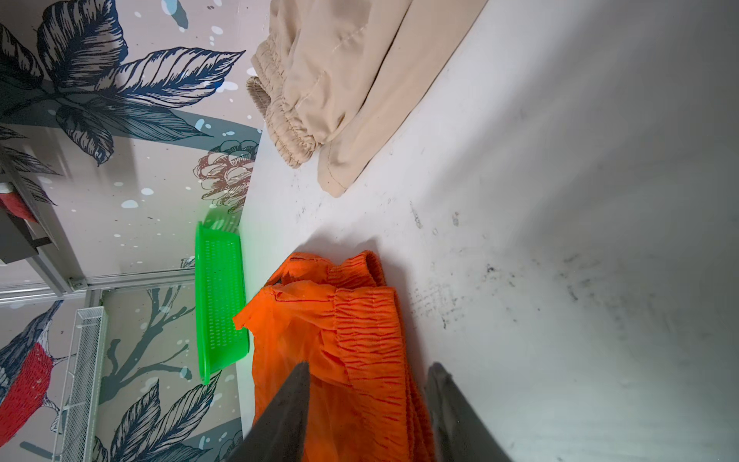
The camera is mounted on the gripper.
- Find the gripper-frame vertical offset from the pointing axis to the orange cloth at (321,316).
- down: 6.3 centimetres
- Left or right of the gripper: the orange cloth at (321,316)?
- left
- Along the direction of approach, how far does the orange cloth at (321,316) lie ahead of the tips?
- 9.1 centimetres
